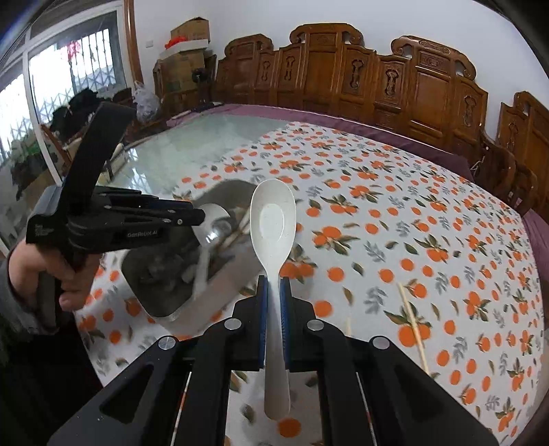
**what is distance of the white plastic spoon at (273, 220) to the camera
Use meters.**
0.153 m.

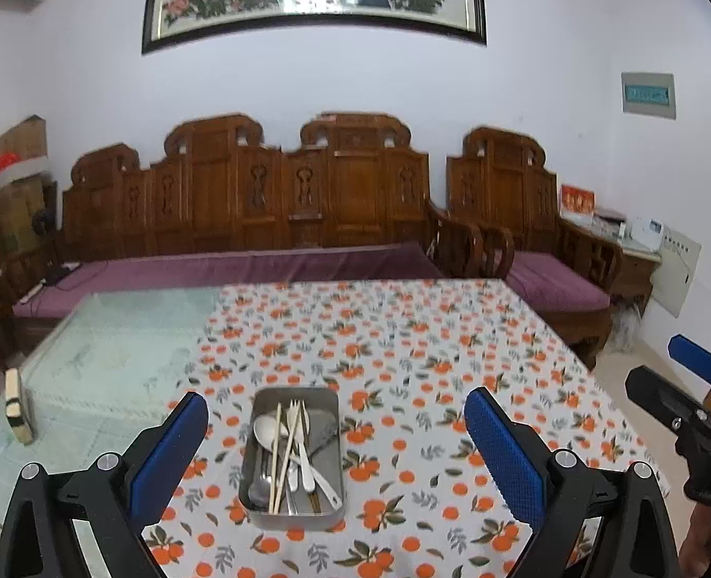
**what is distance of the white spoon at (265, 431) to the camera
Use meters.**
0.404 m.

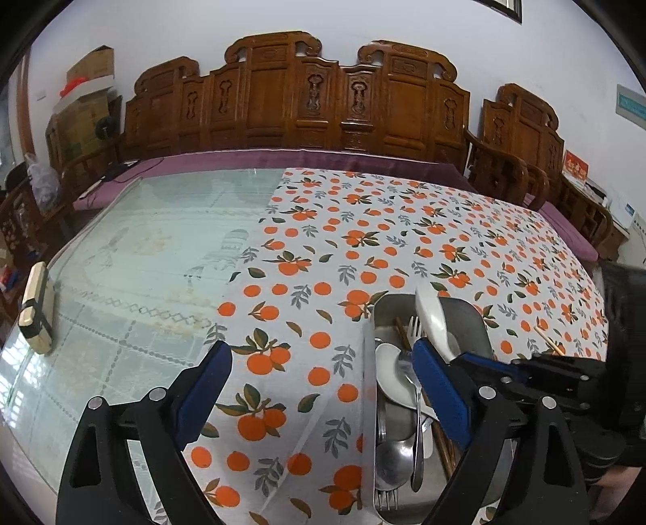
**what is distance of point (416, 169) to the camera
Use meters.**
0.999 m.

